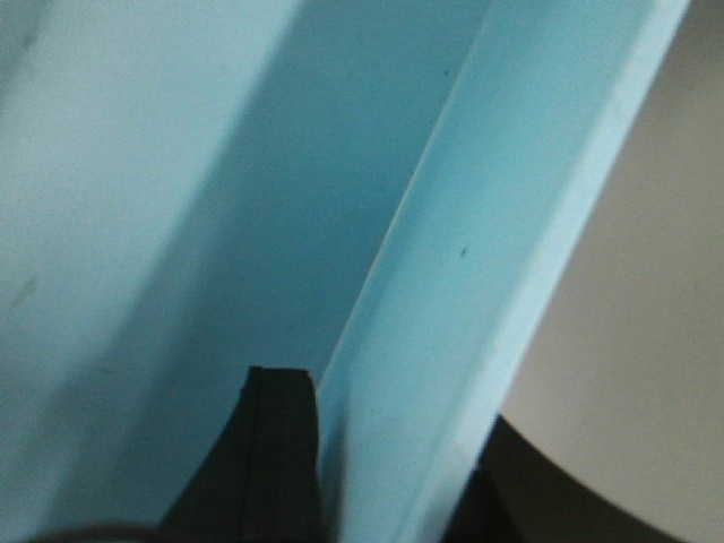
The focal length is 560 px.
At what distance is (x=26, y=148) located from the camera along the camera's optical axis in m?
0.154

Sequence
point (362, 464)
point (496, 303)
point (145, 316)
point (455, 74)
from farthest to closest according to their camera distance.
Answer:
point (455, 74) > point (145, 316) > point (362, 464) > point (496, 303)

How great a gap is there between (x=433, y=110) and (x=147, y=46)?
84mm

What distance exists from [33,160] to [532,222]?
13.7 cm

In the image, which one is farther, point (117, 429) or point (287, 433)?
point (117, 429)

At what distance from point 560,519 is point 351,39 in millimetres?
139

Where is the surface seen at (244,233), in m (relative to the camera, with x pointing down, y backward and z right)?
(-0.005, -0.146, -0.030)

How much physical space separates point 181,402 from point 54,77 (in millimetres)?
96

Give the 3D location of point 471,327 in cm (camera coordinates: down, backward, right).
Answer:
(1.1, -7.9, 1.6)

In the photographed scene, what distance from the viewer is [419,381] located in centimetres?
8.9

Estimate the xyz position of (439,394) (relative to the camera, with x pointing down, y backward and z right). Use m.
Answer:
(0.020, -0.078, 0.011)

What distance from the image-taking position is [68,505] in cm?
15.1

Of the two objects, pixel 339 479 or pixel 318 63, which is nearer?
pixel 339 479

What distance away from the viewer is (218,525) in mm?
69

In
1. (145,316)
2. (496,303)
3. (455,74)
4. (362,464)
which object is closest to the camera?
(496,303)

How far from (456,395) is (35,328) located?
124 millimetres

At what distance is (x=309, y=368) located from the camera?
0.558 feet

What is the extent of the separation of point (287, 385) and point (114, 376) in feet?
0.225

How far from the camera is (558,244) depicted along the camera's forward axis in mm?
72

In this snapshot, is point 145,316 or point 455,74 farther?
point 455,74

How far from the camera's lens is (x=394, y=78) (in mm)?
167

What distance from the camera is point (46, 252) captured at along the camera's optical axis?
0.150m

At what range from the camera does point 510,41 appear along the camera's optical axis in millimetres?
133
